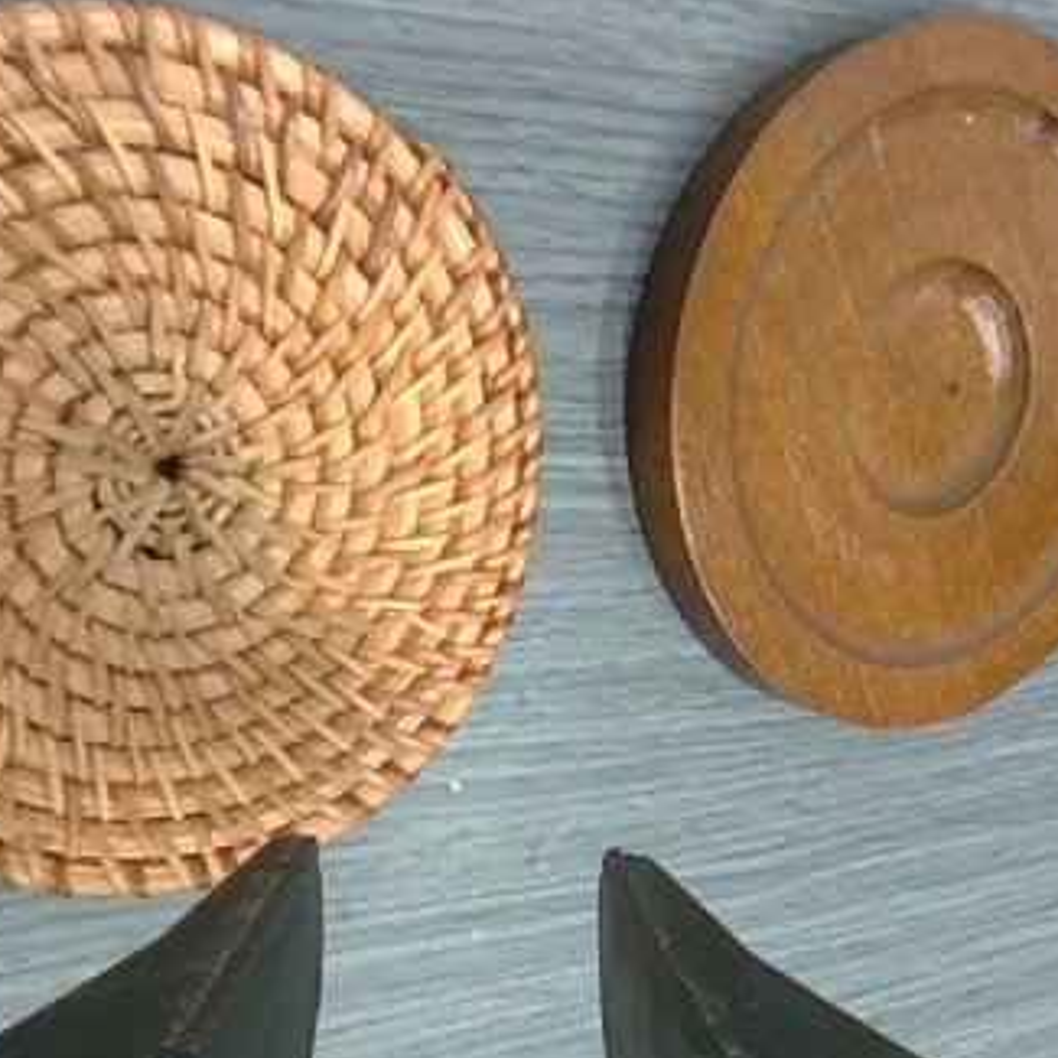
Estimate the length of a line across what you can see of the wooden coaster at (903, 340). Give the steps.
True size ≈ 10.6 cm
Edges: (903, 27), (903, 724)
Size in the image = 724 - 27 = 697 px
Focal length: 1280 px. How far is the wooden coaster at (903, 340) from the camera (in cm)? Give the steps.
Distance from the camera = focal length · true size / size in the image = 1280 · 10.6 / 697 = 19.5 cm
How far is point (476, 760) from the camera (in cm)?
19.1
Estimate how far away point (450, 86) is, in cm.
16.3
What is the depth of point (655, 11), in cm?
17.3
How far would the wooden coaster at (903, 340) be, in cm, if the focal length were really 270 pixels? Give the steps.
Distance from the camera = focal length · true size / size in the image = 270 · 10.6 / 697 = 4.1 cm
